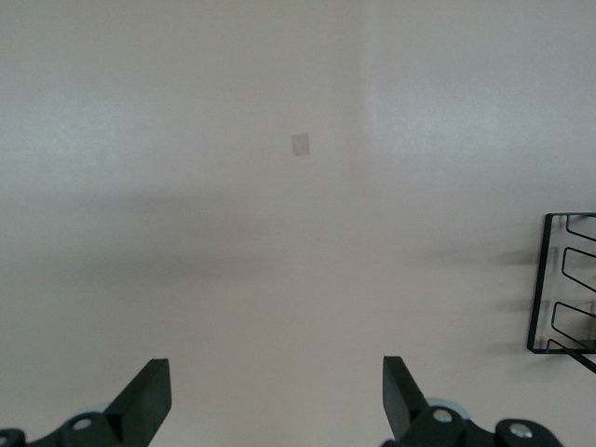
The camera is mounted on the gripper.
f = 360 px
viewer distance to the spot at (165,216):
530 mm
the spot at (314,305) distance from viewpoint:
561 mm
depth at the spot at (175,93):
496 mm
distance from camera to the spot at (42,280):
547 mm
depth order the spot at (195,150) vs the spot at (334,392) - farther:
the spot at (334,392)
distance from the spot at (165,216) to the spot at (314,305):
262 mm
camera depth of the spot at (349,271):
550 mm
